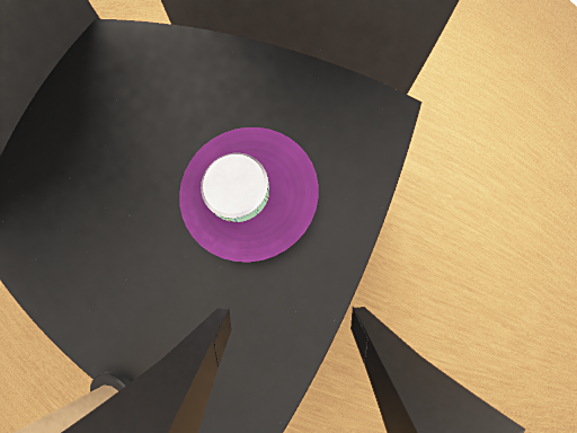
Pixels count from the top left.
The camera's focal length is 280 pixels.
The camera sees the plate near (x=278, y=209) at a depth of 368 mm.
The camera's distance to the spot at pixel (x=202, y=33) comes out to 451 mm.
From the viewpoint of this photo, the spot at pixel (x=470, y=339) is 870 mm away.
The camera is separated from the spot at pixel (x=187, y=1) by 661 mm.
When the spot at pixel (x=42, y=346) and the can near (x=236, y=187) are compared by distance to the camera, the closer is the can near (x=236, y=187).
